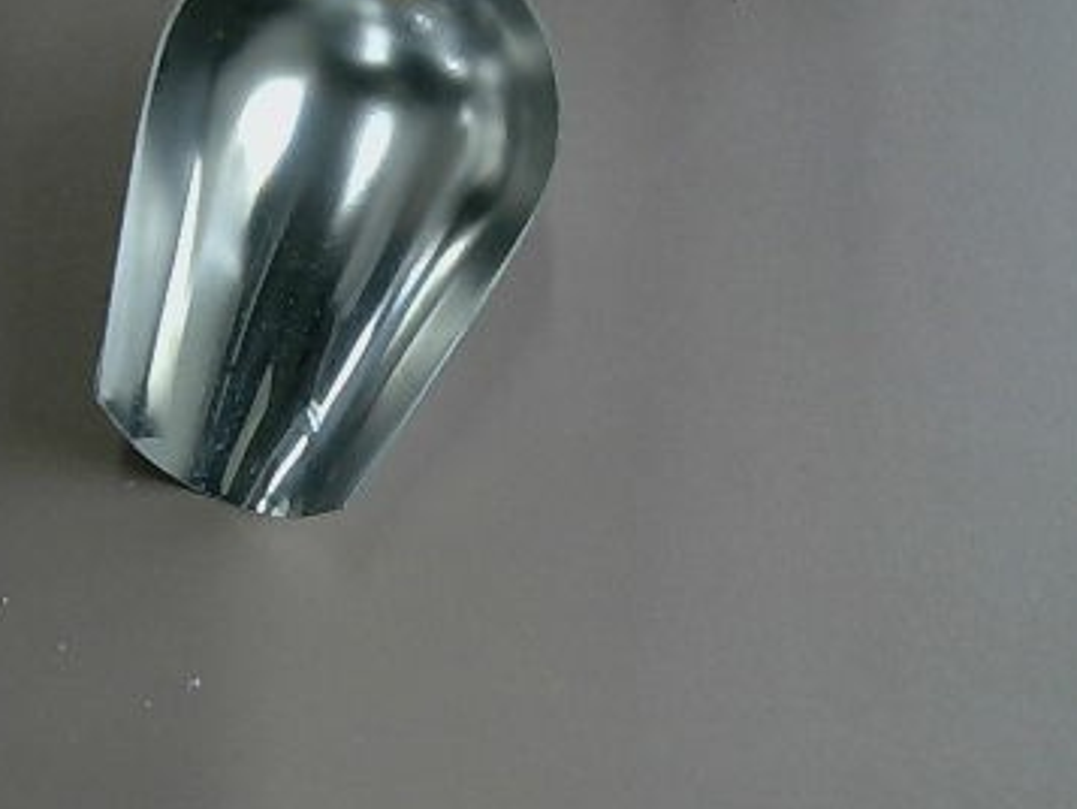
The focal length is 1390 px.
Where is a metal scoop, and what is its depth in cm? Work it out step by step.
Pixel: (345, 143)
Endpoints: (159, 62), (552, 156)
Span in the image = √((552 - 159)² + (156 - 62)²) = 404 px
Real span ≈ 9.5 cm
Depth = focal length · real span / span in the image = 1390 · 9.5 / 404 = 32.7 cm
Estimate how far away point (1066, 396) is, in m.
0.363
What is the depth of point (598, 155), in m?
0.366
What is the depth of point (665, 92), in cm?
36.7
